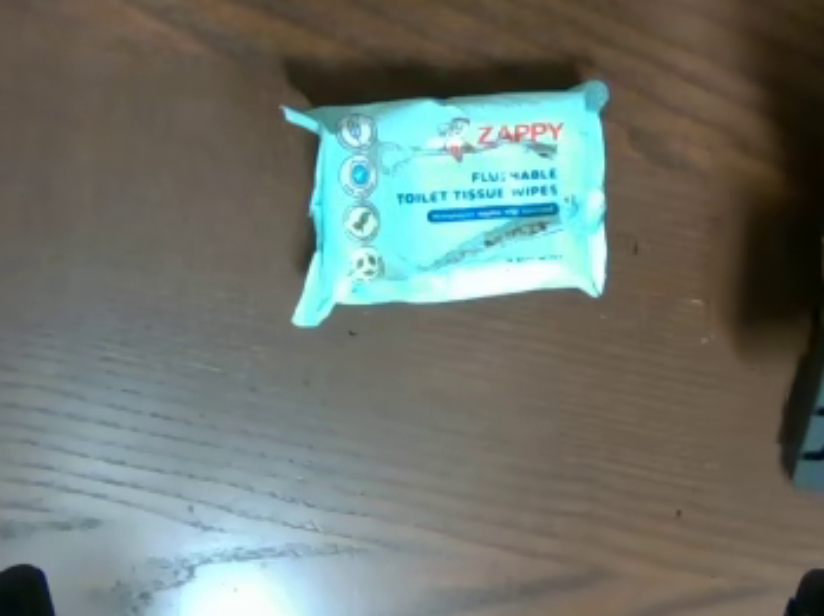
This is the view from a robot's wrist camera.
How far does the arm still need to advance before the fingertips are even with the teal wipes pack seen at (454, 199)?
19.8 cm
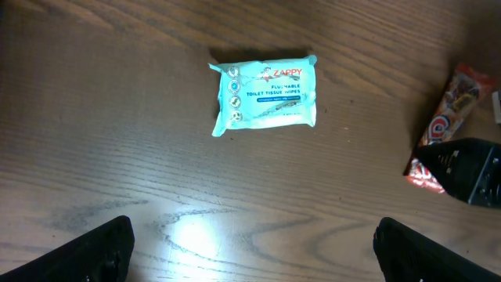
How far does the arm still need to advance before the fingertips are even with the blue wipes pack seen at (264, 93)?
19.8 cm
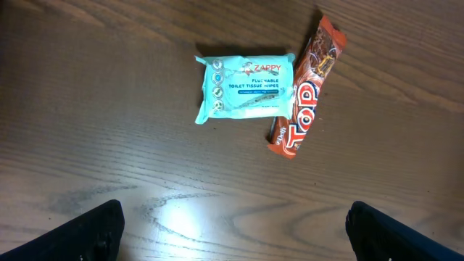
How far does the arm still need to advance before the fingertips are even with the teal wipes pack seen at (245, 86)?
19.8 cm
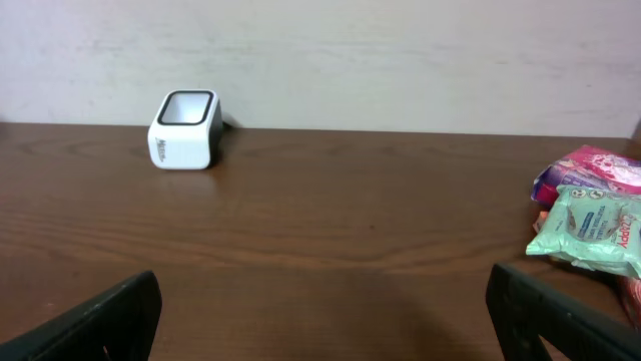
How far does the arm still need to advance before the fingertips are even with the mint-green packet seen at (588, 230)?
19.1 cm
